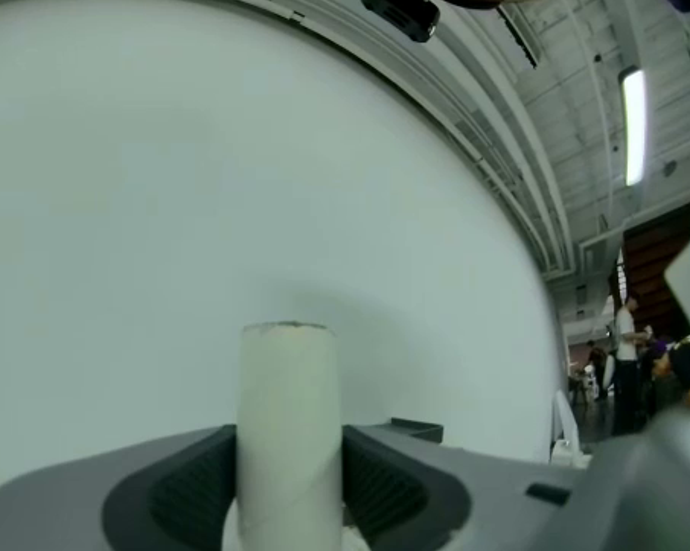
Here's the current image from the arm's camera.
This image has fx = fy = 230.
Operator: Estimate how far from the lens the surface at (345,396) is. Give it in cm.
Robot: 27.6 cm
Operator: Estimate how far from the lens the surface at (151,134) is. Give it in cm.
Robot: 24.0 cm
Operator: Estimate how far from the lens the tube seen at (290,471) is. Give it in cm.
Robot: 7.4 cm
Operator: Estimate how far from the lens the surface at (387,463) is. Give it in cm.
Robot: 6.7 cm
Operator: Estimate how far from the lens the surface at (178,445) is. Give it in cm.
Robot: 5.8 cm
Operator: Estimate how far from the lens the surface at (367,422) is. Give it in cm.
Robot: 28.4 cm
